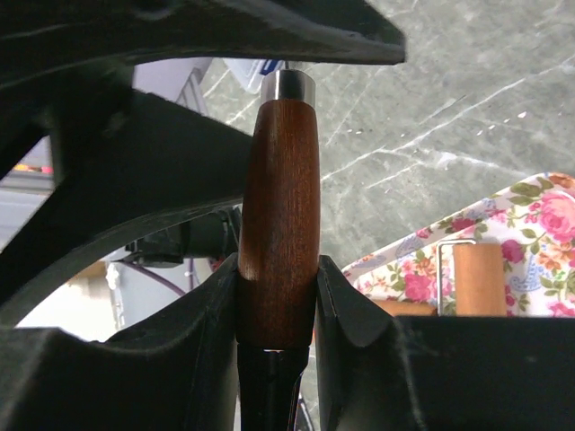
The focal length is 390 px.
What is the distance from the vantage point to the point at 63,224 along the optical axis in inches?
4.61

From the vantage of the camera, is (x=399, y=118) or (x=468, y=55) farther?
(x=399, y=118)

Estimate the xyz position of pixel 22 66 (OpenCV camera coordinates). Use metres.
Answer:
(-0.042, -0.023, 0.062)

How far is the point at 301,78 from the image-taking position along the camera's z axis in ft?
0.423

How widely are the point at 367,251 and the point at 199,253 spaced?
0.241m

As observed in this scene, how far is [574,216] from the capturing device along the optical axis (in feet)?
0.756

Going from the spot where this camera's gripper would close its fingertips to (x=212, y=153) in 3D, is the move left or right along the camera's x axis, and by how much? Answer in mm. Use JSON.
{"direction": "left", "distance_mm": 27}

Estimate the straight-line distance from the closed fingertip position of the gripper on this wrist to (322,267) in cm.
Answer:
2.9

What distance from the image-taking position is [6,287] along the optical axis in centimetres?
10.6

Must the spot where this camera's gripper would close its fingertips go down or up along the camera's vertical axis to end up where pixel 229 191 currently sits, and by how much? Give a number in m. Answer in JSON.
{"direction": "up", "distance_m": 0.027}

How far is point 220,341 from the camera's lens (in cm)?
8.9

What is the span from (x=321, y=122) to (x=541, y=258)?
0.247 metres

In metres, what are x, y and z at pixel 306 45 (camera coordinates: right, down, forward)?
(0.005, -0.040, 0.092)

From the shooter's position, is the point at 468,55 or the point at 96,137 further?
the point at 468,55

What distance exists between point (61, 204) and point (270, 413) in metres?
0.087

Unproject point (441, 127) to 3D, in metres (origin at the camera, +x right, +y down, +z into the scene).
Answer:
(0.122, -0.070, 0.305)

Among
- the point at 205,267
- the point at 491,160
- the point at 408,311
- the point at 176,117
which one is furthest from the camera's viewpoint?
the point at 205,267

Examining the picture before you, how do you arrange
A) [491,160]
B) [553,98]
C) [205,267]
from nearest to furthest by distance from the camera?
[553,98] < [491,160] < [205,267]

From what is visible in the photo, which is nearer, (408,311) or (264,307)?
(264,307)

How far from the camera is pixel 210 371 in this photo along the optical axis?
3.13 inches

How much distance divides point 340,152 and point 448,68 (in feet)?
0.411

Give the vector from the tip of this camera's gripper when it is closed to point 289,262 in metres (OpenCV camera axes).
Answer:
(0.002, -0.004, -0.037)

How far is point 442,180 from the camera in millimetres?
302

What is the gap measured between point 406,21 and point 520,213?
0.194 meters

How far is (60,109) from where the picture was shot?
10.9cm

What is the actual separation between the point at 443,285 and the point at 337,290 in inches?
8.61

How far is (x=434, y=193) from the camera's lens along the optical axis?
30.7 centimetres
